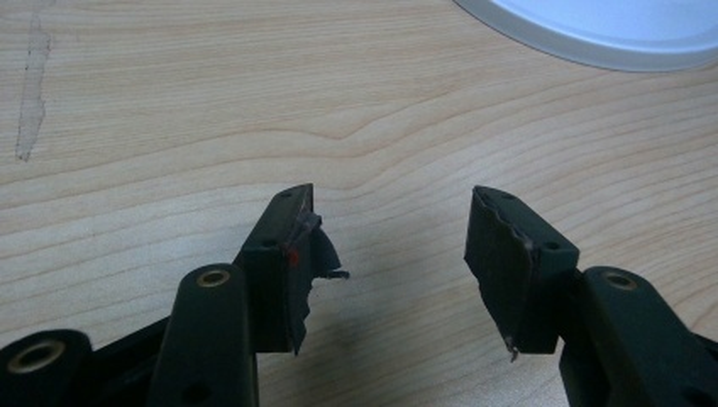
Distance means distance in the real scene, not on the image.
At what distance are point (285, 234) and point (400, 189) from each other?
0.254 ft

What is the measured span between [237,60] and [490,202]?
138mm

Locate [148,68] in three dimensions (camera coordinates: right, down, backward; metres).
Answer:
(-0.095, -0.061, -0.166)

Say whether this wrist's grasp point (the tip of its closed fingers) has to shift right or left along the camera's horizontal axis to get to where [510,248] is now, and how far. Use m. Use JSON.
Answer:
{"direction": "right", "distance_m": 0.024}

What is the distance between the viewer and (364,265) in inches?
5.07

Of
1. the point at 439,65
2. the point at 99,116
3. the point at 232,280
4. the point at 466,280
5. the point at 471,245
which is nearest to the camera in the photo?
the point at 232,280

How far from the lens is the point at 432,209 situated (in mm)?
142

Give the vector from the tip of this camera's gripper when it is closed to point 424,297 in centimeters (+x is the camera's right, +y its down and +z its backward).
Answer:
(1.2, 2.6, -1.2)

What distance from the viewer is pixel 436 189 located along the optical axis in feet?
0.481

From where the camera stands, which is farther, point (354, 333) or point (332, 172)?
point (332, 172)

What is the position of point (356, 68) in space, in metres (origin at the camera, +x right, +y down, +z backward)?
(0.000, -0.065, -0.177)

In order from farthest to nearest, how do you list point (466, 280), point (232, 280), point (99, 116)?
1. point (99, 116)
2. point (466, 280)
3. point (232, 280)

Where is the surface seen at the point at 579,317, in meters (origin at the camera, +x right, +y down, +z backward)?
(0.043, 0.022, -0.070)

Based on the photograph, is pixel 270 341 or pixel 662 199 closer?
pixel 270 341

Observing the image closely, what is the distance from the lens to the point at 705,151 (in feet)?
0.556

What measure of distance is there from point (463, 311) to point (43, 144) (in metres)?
0.170

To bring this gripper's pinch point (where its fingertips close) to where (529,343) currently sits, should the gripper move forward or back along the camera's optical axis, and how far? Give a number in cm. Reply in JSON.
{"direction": "back", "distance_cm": 3.3}

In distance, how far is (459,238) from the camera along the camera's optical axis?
0.449 feet

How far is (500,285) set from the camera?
8.7cm

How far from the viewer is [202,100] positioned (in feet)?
0.522

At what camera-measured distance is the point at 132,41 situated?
0.568 feet

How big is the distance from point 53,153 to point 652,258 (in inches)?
9.23

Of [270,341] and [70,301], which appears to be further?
[70,301]

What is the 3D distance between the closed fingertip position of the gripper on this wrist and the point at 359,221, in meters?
0.026

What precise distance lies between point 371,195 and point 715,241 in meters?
0.139

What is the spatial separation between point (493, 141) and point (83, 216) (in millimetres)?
164

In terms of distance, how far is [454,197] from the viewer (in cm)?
14.6
